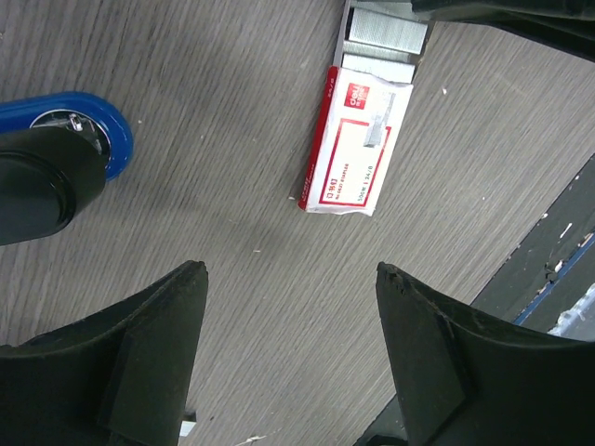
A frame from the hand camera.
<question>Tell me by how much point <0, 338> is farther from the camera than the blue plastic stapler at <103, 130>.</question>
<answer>~3.8 cm.</answer>
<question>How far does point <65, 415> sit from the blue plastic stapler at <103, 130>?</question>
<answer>~11.2 cm.</answer>
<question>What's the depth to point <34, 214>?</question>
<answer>~9.9 cm.</answer>
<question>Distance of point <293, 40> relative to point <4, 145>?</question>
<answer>~11.1 cm.</answer>
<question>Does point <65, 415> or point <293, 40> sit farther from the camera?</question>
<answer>Point <293, 40>.</answer>
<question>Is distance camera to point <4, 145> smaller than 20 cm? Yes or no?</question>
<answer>Yes.</answer>
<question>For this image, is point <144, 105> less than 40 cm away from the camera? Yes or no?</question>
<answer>Yes.</answer>
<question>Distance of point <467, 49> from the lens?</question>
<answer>~17.7 cm.</answer>
